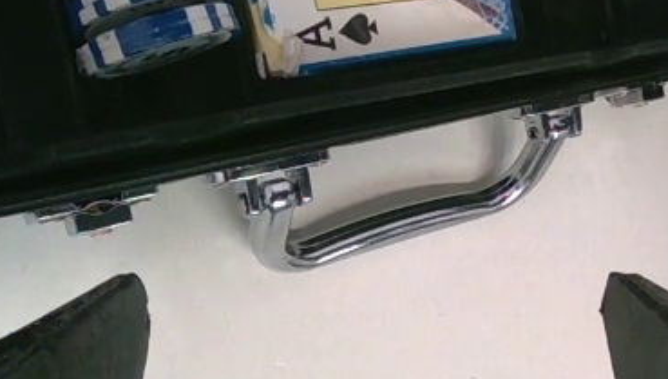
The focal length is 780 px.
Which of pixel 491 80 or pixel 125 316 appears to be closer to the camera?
pixel 125 316

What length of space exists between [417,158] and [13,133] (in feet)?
0.427

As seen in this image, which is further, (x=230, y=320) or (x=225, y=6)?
(x=230, y=320)

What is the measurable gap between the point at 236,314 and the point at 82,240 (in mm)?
50

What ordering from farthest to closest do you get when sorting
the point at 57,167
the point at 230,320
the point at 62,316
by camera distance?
1. the point at 230,320
2. the point at 57,167
3. the point at 62,316

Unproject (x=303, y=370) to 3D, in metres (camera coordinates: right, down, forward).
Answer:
(-0.009, 0.057, 0.244)

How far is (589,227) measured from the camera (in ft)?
1.004

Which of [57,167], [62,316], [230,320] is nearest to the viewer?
[62,316]

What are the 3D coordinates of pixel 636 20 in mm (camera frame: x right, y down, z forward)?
(117, -65, 295)

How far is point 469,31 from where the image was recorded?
24.2cm

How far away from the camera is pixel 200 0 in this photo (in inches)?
7.60

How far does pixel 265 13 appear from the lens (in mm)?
212

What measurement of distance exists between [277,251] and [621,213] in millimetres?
158

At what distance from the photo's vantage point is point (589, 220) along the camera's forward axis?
1.005 feet

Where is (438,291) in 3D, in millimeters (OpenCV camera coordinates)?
(37, 36, 270)

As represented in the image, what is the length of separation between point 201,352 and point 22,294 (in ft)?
0.171

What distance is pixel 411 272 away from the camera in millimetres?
266

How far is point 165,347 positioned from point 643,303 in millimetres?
143

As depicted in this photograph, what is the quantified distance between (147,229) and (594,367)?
18.6cm

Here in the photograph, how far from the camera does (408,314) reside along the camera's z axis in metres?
0.264

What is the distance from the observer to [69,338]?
114 millimetres

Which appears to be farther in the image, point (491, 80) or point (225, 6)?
point (491, 80)

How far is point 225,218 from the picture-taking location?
0.235 meters
